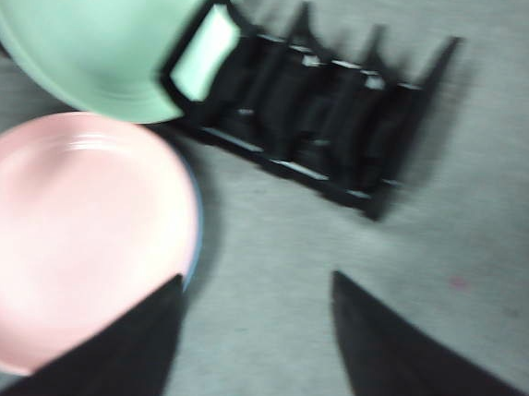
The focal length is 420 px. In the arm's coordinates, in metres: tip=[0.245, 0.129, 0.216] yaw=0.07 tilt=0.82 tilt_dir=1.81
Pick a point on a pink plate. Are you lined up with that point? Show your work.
Pink plate: pixel (78, 212)
Spot straight below the gripper: (302, 341)
Gap right in the image ≈ -0.181 m
Gap up in the image ≈ 0.100 m
Image right, in the arm's axes = (cos(yaw), sin(yaw)) = (cos(0.07), sin(0.07)) = (0.998, 0.070)
Image up, in the arm's axes = (-sin(yaw), cos(yaw)) = (-0.070, 0.998)
Move = gap right * image right + gap up * image up = -0.181 * (0.998, 0.070) + 0.100 * (-0.070, 0.998) = (-0.188, 0.087) m
New position = tip + move = (0.245, 0.129) + (-0.188, 0.087) = (0.057, 0.216) m
Length of the move = sqrt((-0.188)^2 + 0.087^2) = 0.207 m
Lined up (within 0.02 m)? 0.207 >= 0.02, so no
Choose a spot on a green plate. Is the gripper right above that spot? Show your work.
Green plate: pixel (90, 30)
Spot straight below the gripper: (302, 341)
Gap right in the image ≈ -0.145 m
Gap up in the image ≈ 0.214 m
Image right, in the arm's axes = (cos(yaw), sin(yaw)) = (cos(0.07), sin(0.07)) = (0.998, 0.070)
Image up, in the arm's axes = (-sin(yaw), cos(yaw)) = (-0.070, 0.998)
Move = gap right * image right + gap up * image up = -0.145 * (0.998, 0.070) + 0.214 * (-0.070, 0.998) = (-0.160, 0.203) m
New position = tip + move = (0.245, 0.129) + (-0.160, 0.203) = (0.085, 0.332) m
Length of the move = sqrt((-0.160)^2 + 0.203^2) = 0.258 m
Lined up (within 0.02 m)? 0.258 >= 0.02, so no
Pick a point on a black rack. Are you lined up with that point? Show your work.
Black rack: pixel (356, 131)
Spot straight below the gripper: (302, 341)
Gap right in the image ≈ 0.048 m
Gap up in the image ≈ 0.142 m
Image right, in the arm's axes = (cos(yaw), sin(yaw)) = (cos(0.07), sin(0.07)) = (0.998, 0.070)
Image up, in the arm's axes = (-sin(yaw), cos(yaw)) = (-0.070, 0.998)
Move = gap right * image right + gap up * image up = 0.048 * (0.998, 0.070) + 0.142 * (-0.070, 0.998) = (0.038, 0.145) m
New position = tip + move = (0.245, 0.129) + (0.038, 0.145) = (0.283, 0.274) m
Length of the move = sqrt(0.038^2 + 0.145^2) = 0.150 m
Lined up (within 0.02 m)? 0.150 >= 0.02, so no
